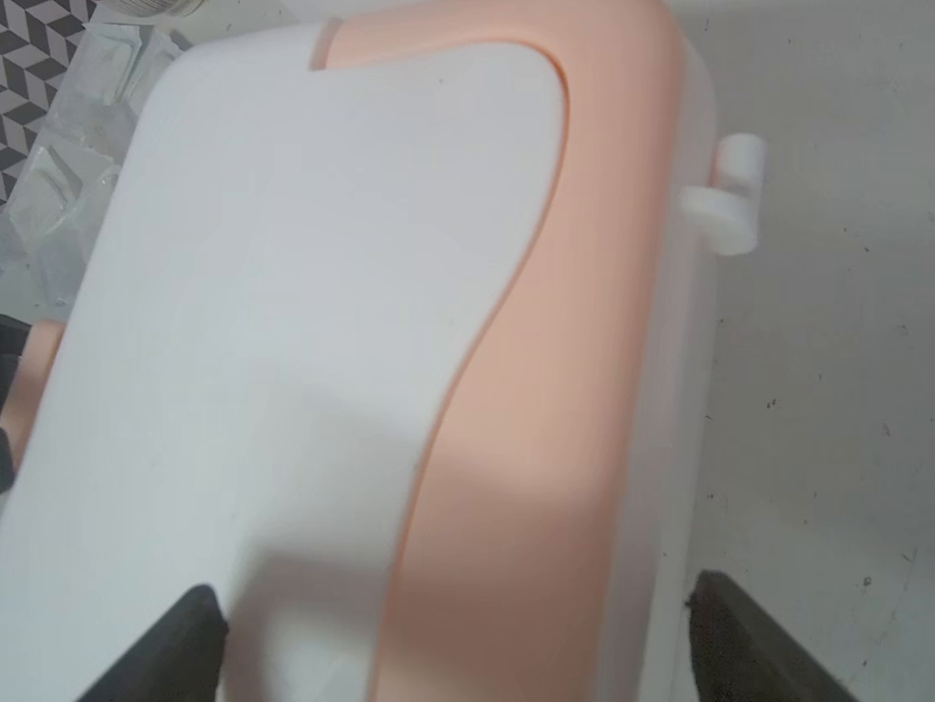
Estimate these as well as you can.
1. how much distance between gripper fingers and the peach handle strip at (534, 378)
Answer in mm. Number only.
43
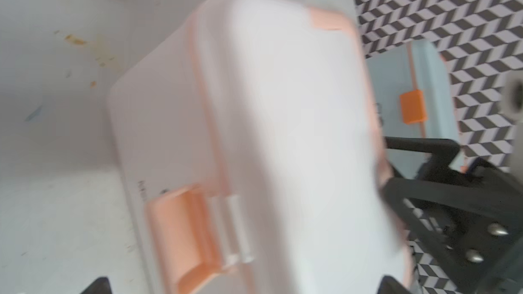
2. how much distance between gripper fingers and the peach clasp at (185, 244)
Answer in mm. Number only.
48
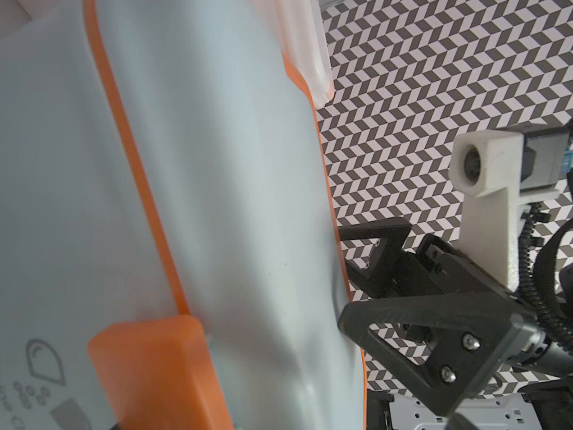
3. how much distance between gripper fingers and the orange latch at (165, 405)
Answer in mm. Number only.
38
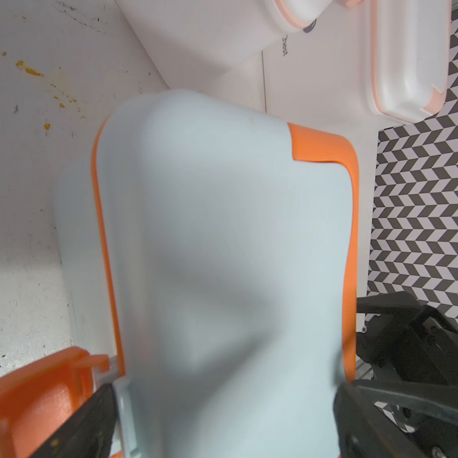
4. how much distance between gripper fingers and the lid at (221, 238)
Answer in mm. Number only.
52
